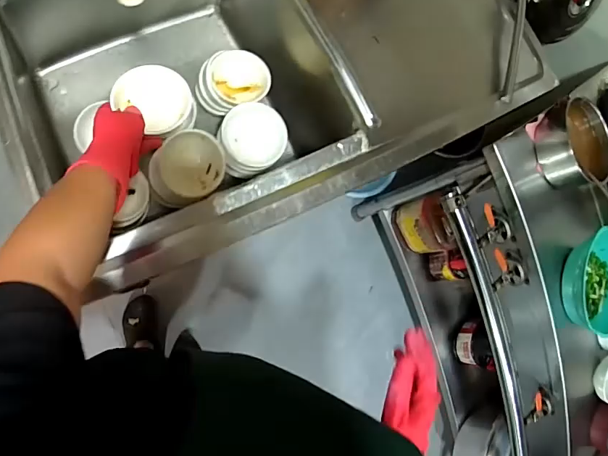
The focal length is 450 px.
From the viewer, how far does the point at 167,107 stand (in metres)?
0.601

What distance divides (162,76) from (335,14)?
349mm

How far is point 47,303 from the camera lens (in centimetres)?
26.4

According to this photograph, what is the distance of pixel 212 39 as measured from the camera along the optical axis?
2.992 ft

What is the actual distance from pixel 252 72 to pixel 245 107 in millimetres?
106

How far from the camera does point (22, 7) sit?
0.681 metres

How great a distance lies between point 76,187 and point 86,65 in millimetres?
581

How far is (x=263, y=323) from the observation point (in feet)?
4.630

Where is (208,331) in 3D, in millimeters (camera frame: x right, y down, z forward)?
(-283, 318, 1326)

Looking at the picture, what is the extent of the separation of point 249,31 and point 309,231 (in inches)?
29.65

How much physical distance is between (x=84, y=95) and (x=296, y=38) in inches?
18.02

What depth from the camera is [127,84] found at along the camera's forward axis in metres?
0.589

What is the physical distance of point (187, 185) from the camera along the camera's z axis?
734mm

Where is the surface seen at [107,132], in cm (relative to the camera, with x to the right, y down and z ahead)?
(-23.6, -11.9, 49.8)

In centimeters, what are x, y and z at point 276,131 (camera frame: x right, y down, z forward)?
(-4.4, -16.5, 76.7)

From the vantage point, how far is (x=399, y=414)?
48.3 cm

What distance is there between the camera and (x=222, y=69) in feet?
2.592
